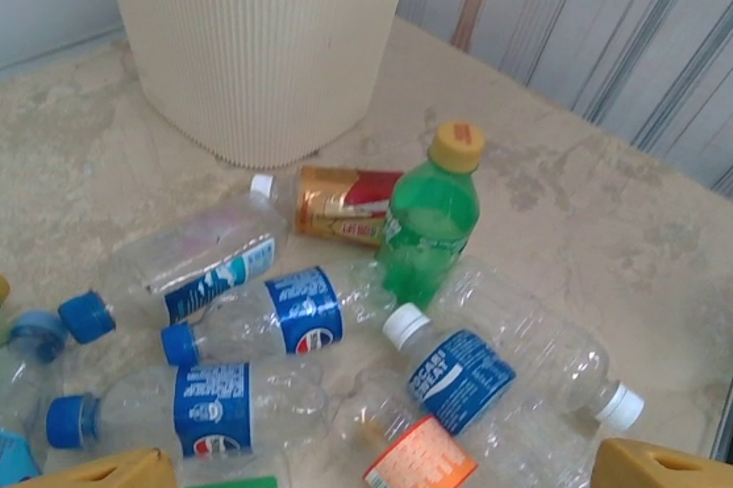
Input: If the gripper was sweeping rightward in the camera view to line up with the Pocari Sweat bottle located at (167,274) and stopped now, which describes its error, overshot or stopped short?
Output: overshot
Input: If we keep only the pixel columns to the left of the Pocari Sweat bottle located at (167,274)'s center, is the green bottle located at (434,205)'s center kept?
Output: no
